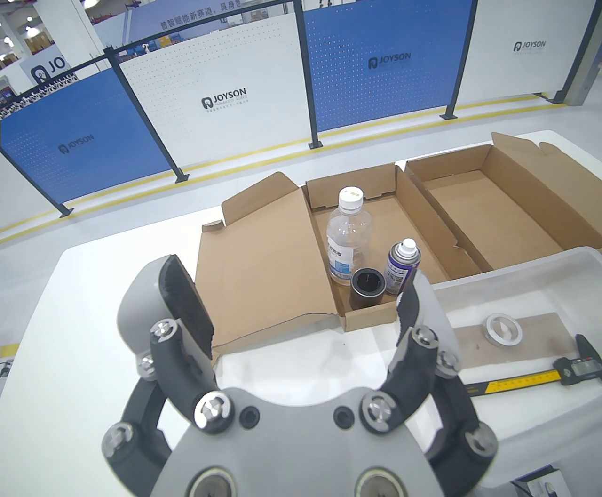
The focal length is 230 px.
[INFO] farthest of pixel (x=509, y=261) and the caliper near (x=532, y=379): pixel (x=509, y=261)
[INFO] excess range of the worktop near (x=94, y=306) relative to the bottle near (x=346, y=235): 0.175 meters
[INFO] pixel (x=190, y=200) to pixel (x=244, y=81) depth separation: 0.286 meters
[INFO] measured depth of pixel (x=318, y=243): 0.411 meters
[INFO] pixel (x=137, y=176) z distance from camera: 2.345 meters
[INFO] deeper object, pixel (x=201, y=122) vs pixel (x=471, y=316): pixel (x=201, y=122)
